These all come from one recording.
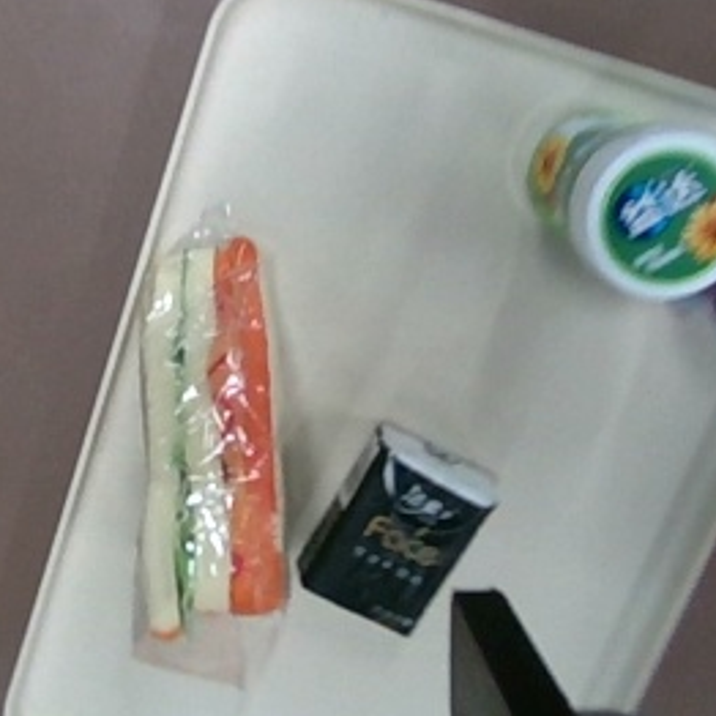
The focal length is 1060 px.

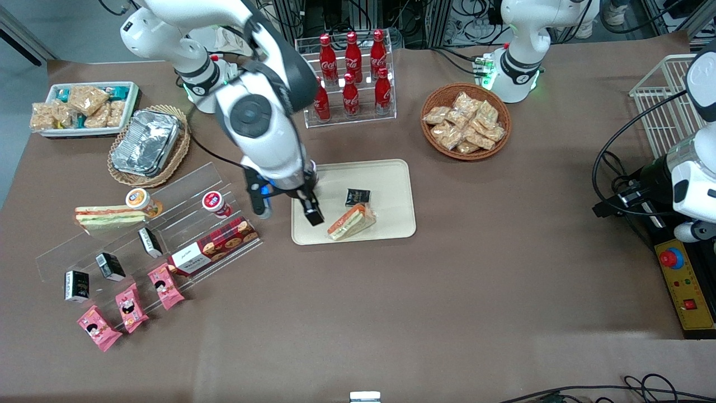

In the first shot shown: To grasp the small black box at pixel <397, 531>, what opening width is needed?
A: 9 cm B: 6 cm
B
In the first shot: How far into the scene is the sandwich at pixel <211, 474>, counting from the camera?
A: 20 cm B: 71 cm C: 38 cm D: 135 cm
C
